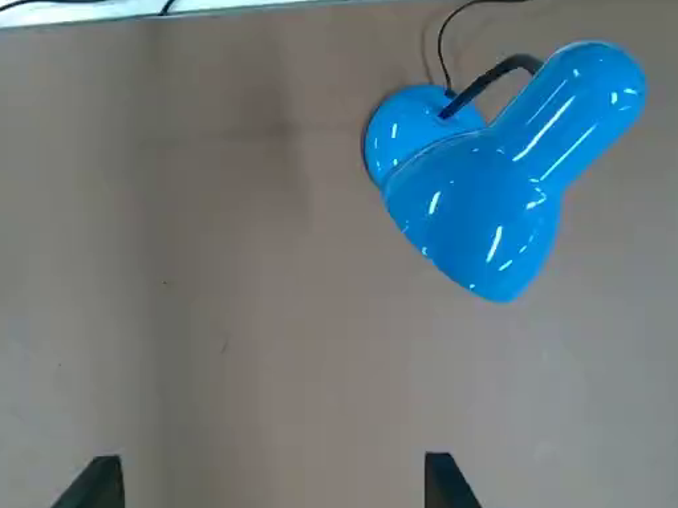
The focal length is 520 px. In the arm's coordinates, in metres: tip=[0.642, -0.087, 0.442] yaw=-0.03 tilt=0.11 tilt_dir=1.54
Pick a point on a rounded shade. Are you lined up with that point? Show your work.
Rounded shade: at (503, 183)
Spot straight below the gripper: (300, 324)
Gap right in the picture ≈ 0.109 m
Gap up in the picture ≈ 0.102 m
Picture right, in the arm's axes = (cos(yaw), sin(yaw)) = (cos(-0.03), sin(-0.03)) = (1.000, -0.030)
Picture up, in the arm's axes = (-sin(yaw), cos(yaw)) = (0.030, 1.000)
Move = gap right · picture right + gap up · picture up = 0.109 · (1.000, -0.030) + 0.102 · (0.030, 1.000) = (0.112, 0.099) m
Target = tip + move = (0.642, -0.087) + (0.112, 0.099) = (0.754, 0.012) m
Distance to move = √(0.112² + 0.099²) = 0.149 m
Lined up (within 0.02 m)? 0.149 ≥ 0.02, so no
